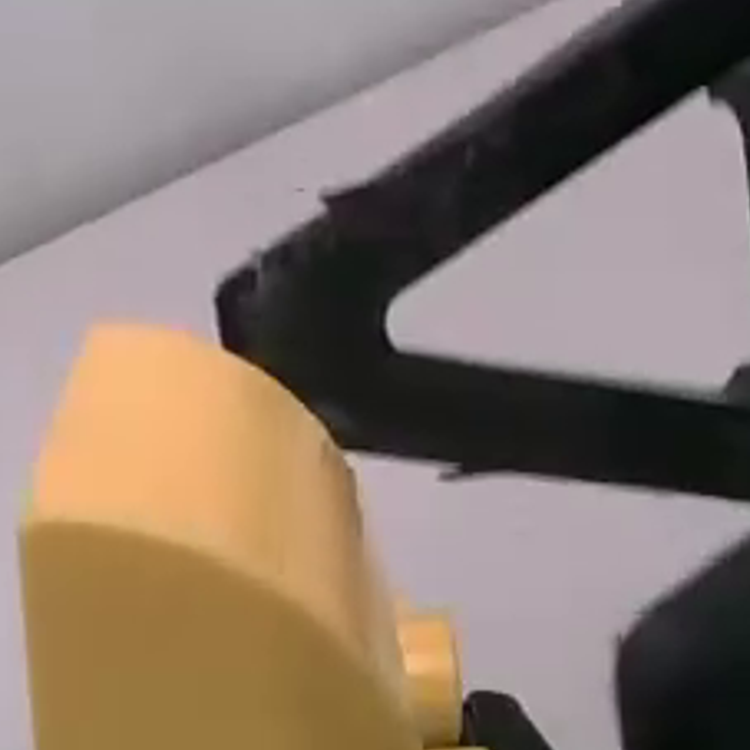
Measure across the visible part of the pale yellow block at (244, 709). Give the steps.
Real size ≈ 1.8 cm
Opposite edges: (33, 725), (405, 698)
Size in pixels = √((405 - 33)² + (725 - 698)²) = 373 px
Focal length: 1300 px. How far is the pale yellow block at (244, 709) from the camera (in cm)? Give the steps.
Depth = focal length · real size / size in pixels = 1300 · 1.8 / 373 = 6.3 cm
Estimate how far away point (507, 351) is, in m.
0.449
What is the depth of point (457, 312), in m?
0.464
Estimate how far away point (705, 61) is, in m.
0.117
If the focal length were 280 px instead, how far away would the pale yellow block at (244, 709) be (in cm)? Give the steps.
Depth = focal length · real size / size in pixels = 280 · 1.8 / 373 = 1.4 cm
